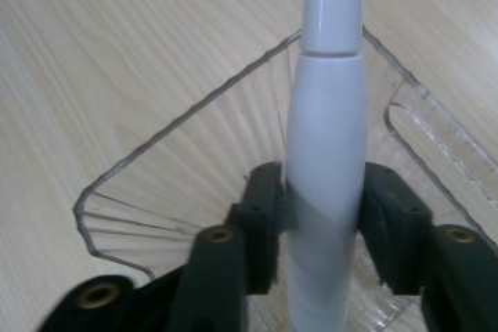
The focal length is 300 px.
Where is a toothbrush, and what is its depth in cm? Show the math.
Location: (327, 127)
Edge pixels: (285, 163), (363, 167)
Size in pixels = √((363 - 285)² + (167 - 163)²) = 78 px
Actual size ≈ 2.2 cm
Depth = focal length × actual size / size in pixels = 300 × 2.2 / 78 = 8.5 cm
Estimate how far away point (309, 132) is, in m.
0.081
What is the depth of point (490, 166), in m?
0.188
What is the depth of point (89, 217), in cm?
18.3
